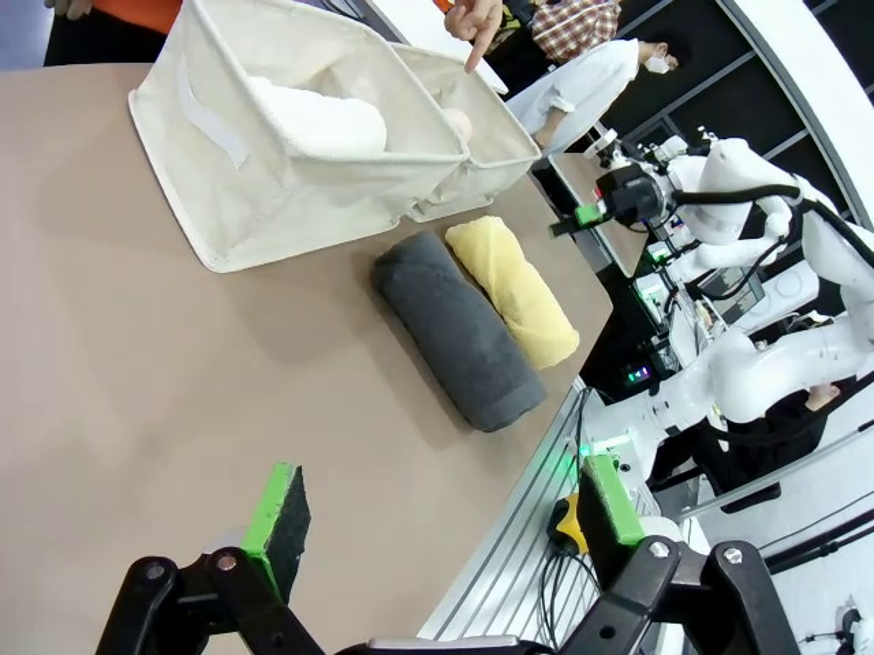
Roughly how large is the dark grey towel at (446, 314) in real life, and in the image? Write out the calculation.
True size ≈ 20.4 cm
Edge pixels: (399, 244), (516, 419)
Size in the image = √((516 − 399)² + (419 − 244)²) = 211 px
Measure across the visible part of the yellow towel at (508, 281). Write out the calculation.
True size ≈ 21.6 cm
Edge pixels: (469, 222), (562, 361)
Size in the image = √((562 − 469)² + (361 − 222)²) = 167 px
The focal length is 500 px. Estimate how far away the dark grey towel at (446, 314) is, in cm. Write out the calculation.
Distance from the camera = focal length × true size ÷ size in the image = 500 × 20.4 ÷ 211 = 48.3 cm
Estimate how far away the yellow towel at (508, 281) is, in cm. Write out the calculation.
Distance from the camera = focal length × true size ÷ size in the image = 500 × 21.6 ÷ 167 = 64.7 cm
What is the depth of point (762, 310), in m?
3.60
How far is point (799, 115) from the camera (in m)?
2.92
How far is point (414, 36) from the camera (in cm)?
113.8
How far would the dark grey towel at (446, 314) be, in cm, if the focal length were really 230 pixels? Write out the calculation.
Distance from the camera = focal length × true size ÷ size in the image = 230 × 20.4 ÷ 211 = 22.2 cm
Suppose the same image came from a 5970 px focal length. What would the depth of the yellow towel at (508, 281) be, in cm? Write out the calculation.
Distance from the camera = focal length × true size ÷ size in the image = 5970 × 21.6 ÷ 167 = 772.2 cm
